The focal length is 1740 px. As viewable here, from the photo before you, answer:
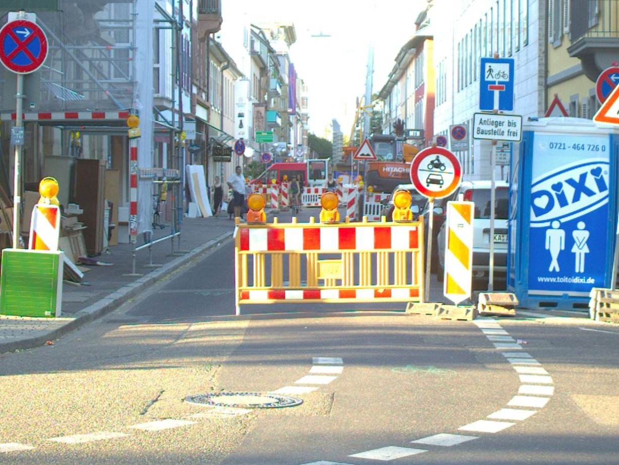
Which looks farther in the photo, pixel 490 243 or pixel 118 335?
pixel 490 243

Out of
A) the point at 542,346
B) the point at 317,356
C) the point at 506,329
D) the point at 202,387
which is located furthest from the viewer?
the point at 506,329

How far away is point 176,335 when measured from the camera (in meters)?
17.8

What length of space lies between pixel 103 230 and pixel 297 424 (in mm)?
20632

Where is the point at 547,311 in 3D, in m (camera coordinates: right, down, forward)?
(2.84, 0.94, 20.72)

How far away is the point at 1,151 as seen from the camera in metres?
26.7

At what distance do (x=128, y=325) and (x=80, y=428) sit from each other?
30.4 ft

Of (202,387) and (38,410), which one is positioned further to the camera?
(202,387)

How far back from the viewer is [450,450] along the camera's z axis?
1010 cm

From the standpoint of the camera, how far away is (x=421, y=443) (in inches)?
402

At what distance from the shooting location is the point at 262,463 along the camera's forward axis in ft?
30.8

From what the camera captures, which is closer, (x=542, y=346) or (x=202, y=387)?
(x=202, y=387)

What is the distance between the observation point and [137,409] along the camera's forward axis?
452 inches

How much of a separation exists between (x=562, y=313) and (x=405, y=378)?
7.49 metres

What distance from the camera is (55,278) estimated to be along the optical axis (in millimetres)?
18403

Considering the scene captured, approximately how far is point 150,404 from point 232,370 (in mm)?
2381

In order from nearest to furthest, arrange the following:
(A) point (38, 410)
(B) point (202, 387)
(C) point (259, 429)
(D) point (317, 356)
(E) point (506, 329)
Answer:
(C) point (259, 429) < (A) point (38, 410) < (B) point (202, 387) < (D) point (317, 356) < (E) point (506, 329)

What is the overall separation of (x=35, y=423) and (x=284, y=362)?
415cm

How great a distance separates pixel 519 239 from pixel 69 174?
10.9 meters

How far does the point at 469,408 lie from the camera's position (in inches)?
470

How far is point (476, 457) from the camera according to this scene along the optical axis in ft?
32.5

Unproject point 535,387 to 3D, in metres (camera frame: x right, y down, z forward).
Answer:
(1.74, 1.18, 13.44)

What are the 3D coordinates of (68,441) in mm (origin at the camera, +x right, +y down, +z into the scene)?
(-1386, 1193, 9998)
